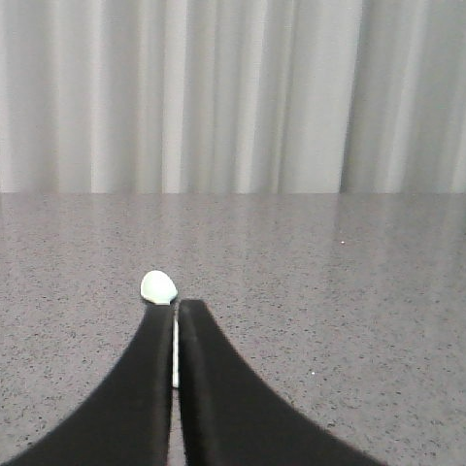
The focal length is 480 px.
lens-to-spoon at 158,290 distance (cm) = 42
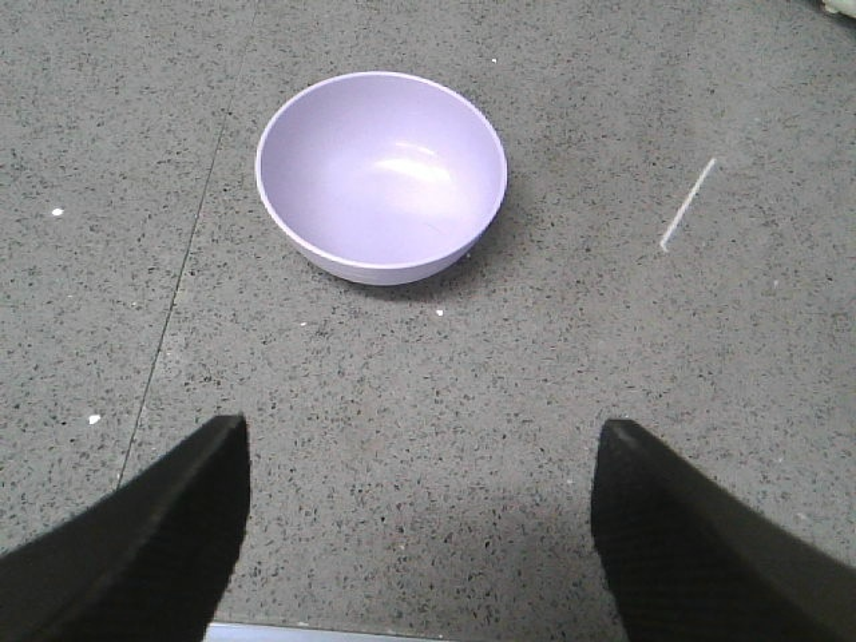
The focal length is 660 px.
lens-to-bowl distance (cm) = 40
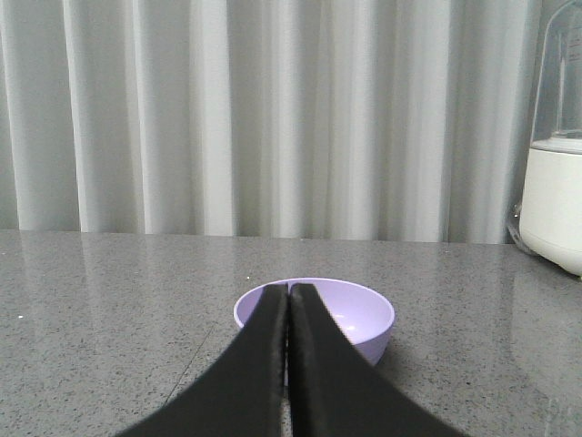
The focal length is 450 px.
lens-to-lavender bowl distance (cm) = 41
